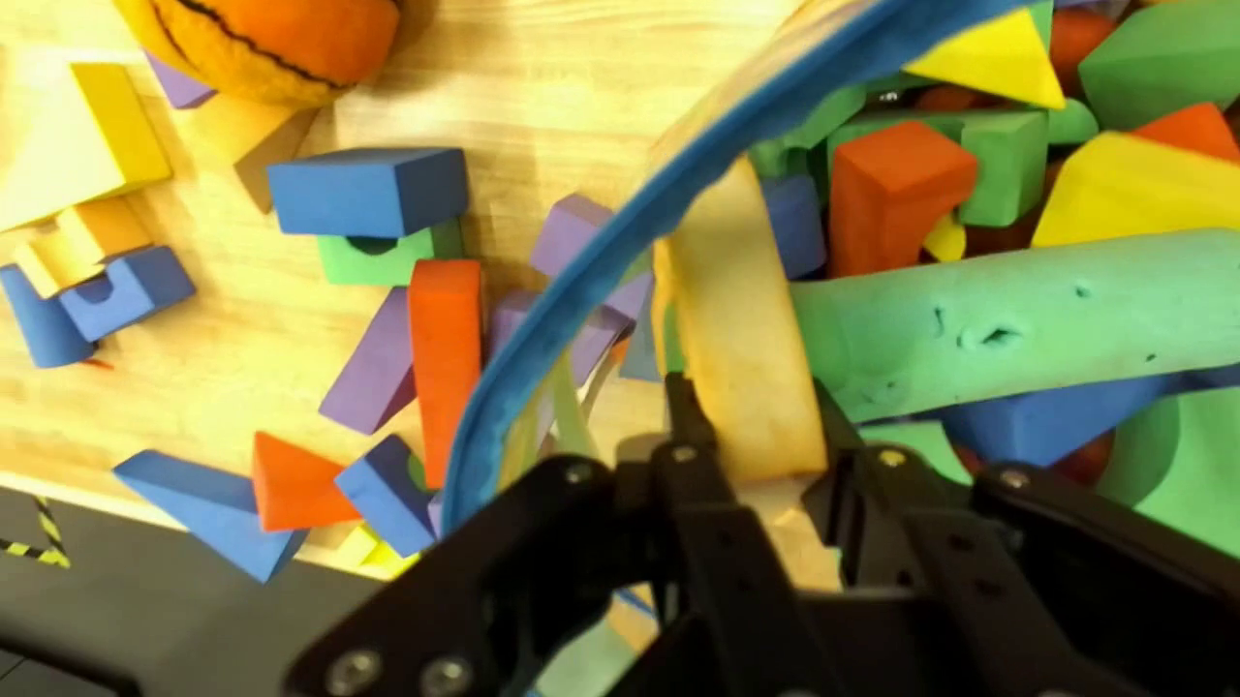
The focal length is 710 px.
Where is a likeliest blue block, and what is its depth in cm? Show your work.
Location: (368, 195)
Opposite edges: (271, 201), (467, 190)
Size in pixels = √((467 - 271)² + (201 - 190)²) = 196 px
Physical size ≈ 10.2 cm
Distance from the camera = focal length · physical size / size in pixels = 710 · 10.2 / 196 = 36.9 cm
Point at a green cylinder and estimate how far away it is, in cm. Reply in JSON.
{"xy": [1027, 319], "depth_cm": 17.2}
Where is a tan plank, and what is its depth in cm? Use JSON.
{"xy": [746, 319], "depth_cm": 15.7}
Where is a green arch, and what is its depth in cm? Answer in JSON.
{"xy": [387, 254], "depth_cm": 40.2}
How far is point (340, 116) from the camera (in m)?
0.420
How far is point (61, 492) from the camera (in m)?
0.621
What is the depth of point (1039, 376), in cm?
17.6
